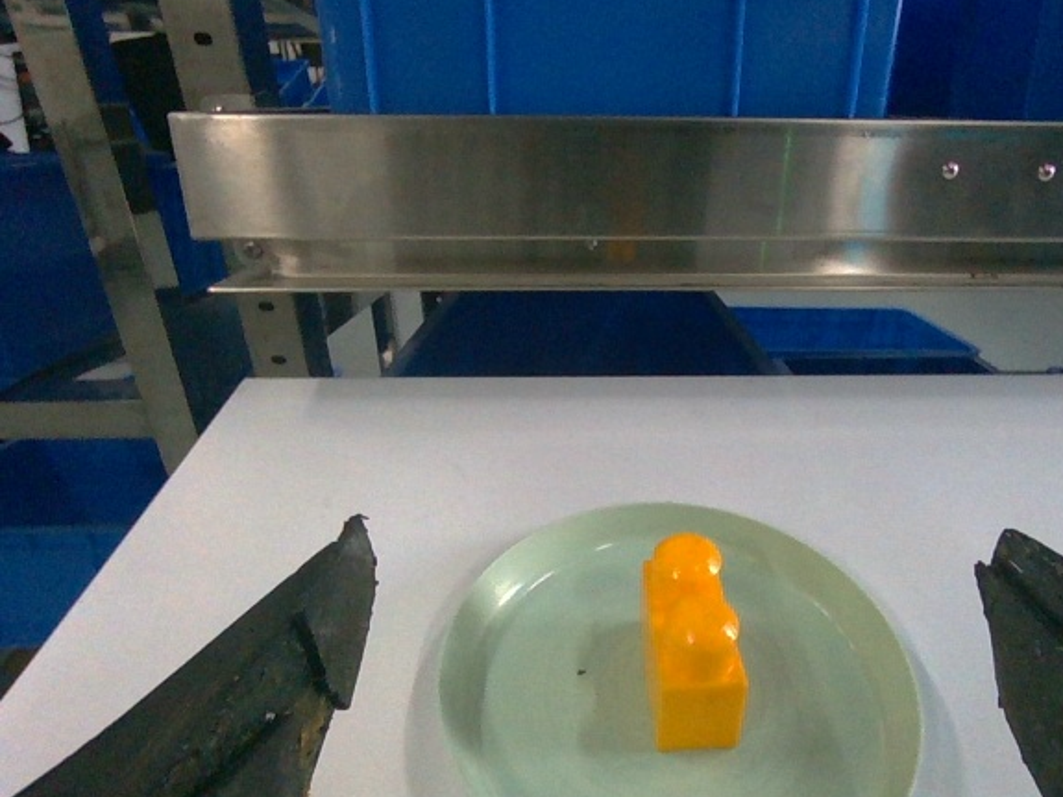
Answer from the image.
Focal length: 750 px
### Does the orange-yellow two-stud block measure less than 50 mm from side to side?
yep

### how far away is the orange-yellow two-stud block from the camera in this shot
257 mm

